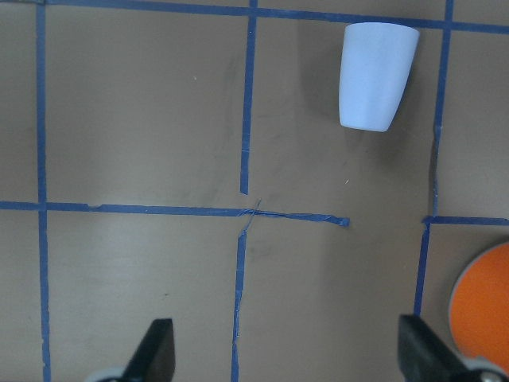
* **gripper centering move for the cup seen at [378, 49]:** right 111 mm and up 179 mm
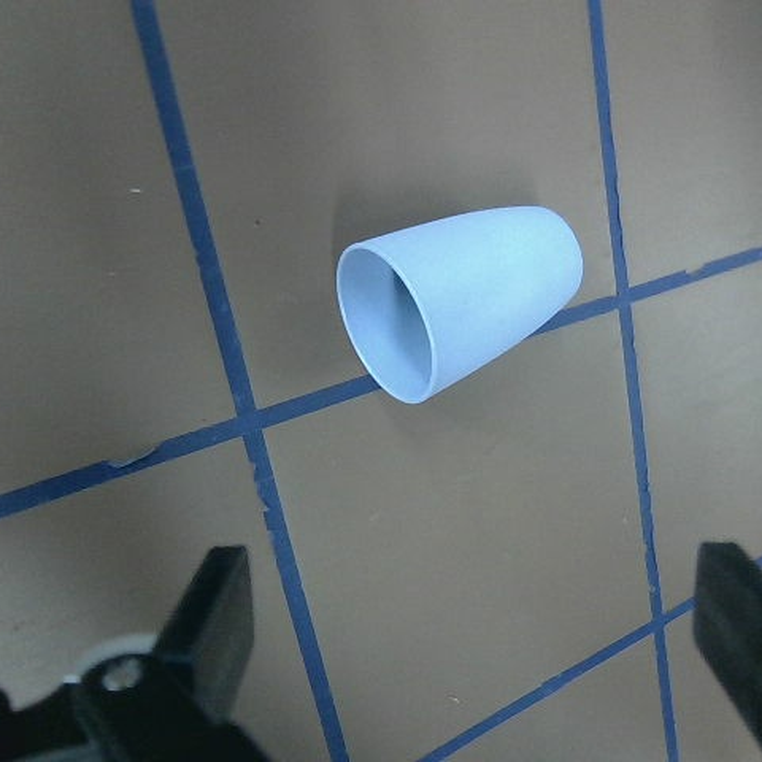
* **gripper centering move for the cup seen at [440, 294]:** left 6 mm and up 42 mm
